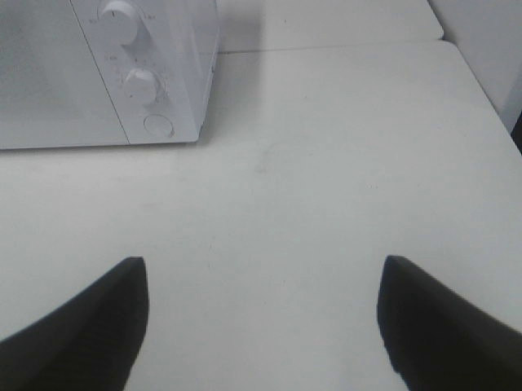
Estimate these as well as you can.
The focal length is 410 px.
Operator: If the microwave at column 99, row 72 were nudged away from the picture's centre line, which way would it travel, right or left?
Robot: Left
Operator: If the robot was trying to centre the microwave at column 99, row 72, did its aim overshoot to the right?
Robot: Yes
